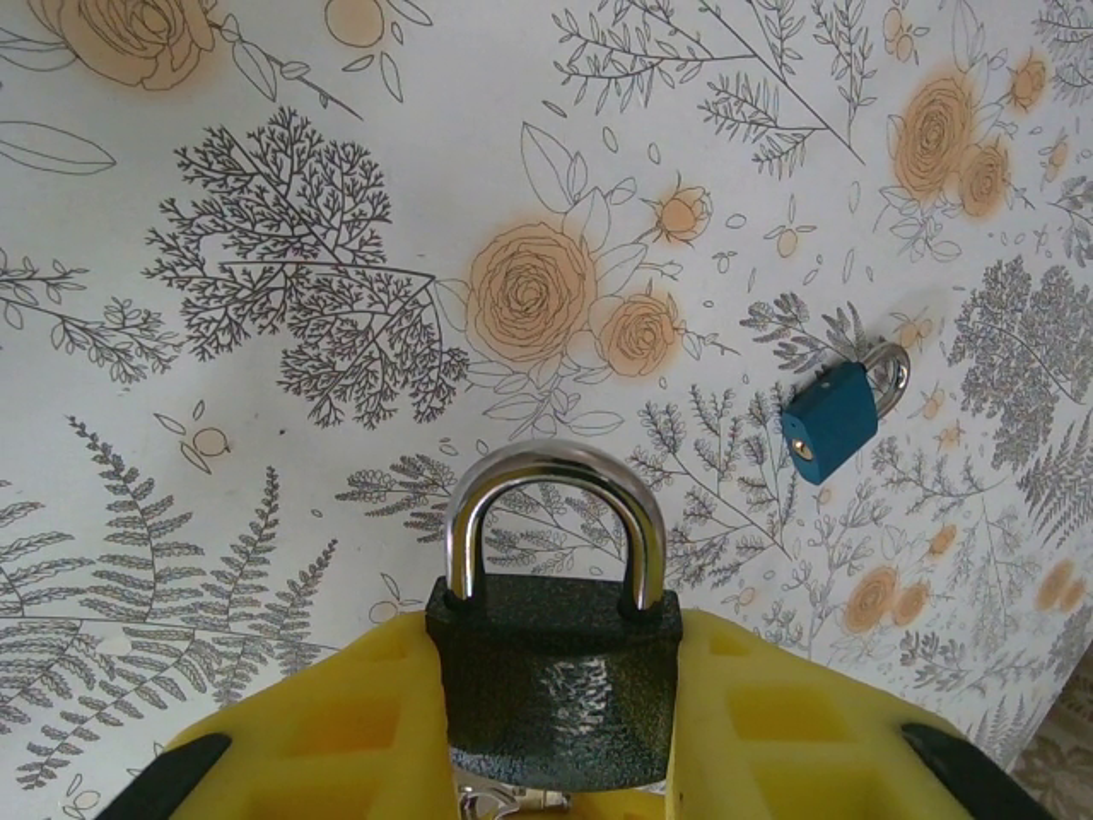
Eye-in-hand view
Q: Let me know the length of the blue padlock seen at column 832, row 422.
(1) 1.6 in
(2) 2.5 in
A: (2)
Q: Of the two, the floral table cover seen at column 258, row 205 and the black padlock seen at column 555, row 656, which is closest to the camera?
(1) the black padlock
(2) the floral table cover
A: (1)
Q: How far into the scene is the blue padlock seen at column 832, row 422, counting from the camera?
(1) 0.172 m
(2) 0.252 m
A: (2)
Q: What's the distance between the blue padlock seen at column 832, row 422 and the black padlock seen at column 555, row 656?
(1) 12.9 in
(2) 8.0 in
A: (2)
